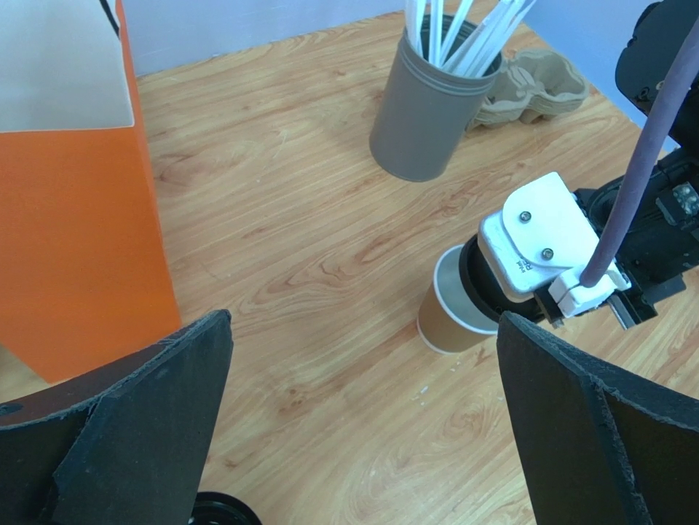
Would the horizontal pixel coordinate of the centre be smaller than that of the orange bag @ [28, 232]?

no

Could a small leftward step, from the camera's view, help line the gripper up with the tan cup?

no

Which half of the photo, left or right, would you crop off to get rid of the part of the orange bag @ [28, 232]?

left

